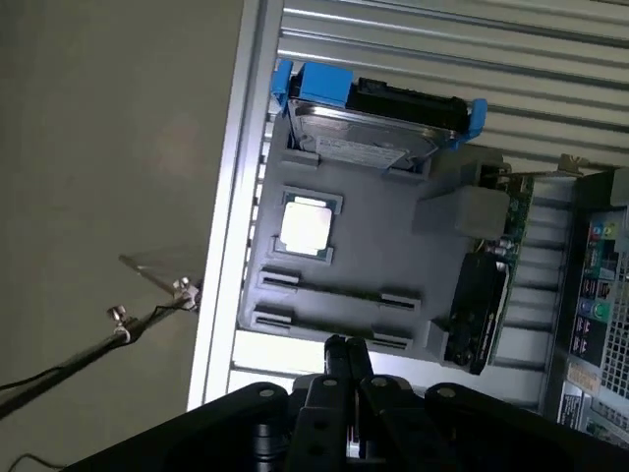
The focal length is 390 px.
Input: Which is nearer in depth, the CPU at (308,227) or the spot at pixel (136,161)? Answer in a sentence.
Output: Between the CPU at (308,227) and the spot at pixel (136,161), the lens is nearest to the CPU at (308,227).
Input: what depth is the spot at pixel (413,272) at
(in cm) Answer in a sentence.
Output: In camera coordinates, the spot at pixel (413,272) has a depth of 36.0 centimetres.
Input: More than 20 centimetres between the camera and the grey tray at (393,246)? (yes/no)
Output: Yes.
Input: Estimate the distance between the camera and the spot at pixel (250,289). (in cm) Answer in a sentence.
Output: Along the camera's viewing axis, the spot at pixel (250,289) is 36.0 centimetres out.
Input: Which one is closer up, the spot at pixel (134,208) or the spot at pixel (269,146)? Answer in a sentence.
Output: When the spot at pixel (134,208) and the spot at pixel (269,146) are compared by distance to the camera, the closer is the spot at pixel (269,146).
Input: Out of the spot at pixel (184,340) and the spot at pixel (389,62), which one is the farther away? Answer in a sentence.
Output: Ranking the spot at pixel (184,340) and the spot at pixel (389,62) by depth, the farther comes out as the spot at pixel (184,340).
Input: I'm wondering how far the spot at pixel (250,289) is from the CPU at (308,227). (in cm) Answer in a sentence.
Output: A straight line from the CPU at (308,227) to the spot at pixel (250,289) would be 8.0 centimetres long.
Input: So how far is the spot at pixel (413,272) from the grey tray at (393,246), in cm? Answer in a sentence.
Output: The distance of the spot at pixel (413,272) from the grey tray at (393,246) is about 3.1 centimetres.
